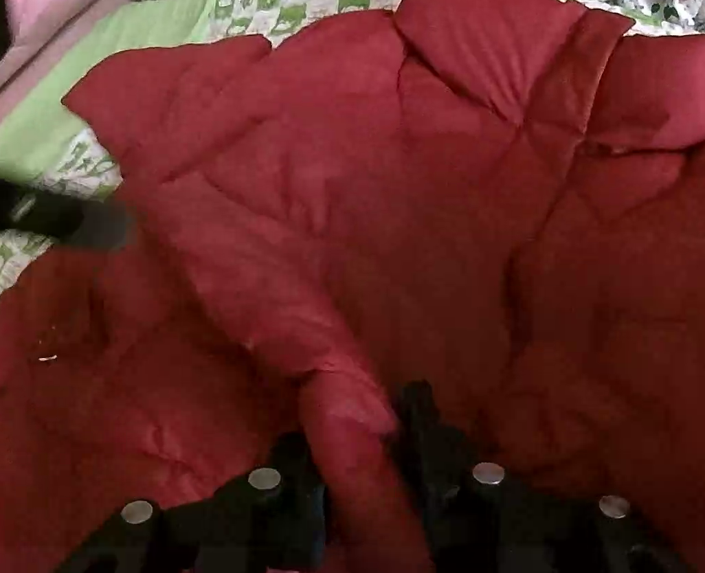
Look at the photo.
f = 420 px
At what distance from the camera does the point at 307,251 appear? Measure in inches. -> 7.3 in
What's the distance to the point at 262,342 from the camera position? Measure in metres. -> 0.130 m
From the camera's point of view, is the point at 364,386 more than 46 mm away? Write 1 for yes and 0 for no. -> 1
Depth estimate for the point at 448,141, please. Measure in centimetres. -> 22.9 cm
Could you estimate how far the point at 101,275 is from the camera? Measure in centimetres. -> 20.5 cm
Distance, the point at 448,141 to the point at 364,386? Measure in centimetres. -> 16.9 cm
